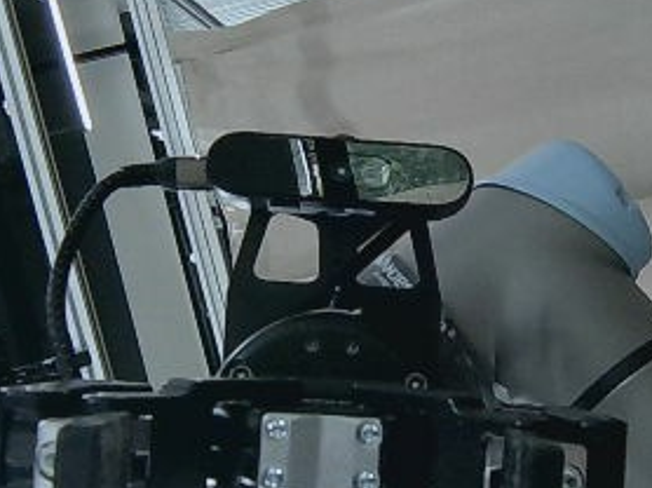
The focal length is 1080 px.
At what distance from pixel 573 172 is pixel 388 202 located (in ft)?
0.575

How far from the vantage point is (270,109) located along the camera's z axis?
1.851 metres

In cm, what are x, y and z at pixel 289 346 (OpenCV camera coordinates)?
(-1.1, 3.2, 33.8)

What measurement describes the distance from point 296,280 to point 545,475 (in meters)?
0.157

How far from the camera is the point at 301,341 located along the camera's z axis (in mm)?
338

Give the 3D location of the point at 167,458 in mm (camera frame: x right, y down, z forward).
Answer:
(-39, 54, 275)

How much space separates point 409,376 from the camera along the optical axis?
13.59 inches

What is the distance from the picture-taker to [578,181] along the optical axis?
1.616 feet

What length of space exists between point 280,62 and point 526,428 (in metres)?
1.633

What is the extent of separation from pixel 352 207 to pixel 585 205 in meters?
0.172

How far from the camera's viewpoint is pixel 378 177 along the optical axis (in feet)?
1.151

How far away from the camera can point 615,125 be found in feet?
5.840

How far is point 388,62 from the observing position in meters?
1.811

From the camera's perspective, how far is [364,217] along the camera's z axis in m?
0.364

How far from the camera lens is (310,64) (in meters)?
1.831

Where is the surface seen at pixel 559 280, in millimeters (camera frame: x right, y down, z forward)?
(100, 15, 458)
